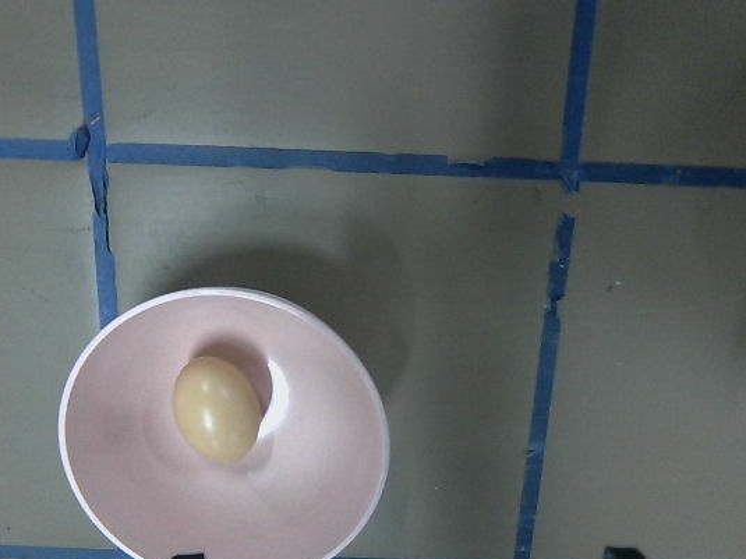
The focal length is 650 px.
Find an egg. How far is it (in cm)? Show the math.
Pixel: (216, 410)
Endpoints: (180, 373), (252, 445)
Size in the image = sqrt((252 - 180)^2 + (445 - 373)^2) = 102 px
True size ≈ 5.1 cm
Distance = focal length * true size / size in the image = 650 * 5.1 / 102 = 32.5 cm
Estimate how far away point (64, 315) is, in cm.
34.6
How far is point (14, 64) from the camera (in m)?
0.309
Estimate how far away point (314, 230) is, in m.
0.334
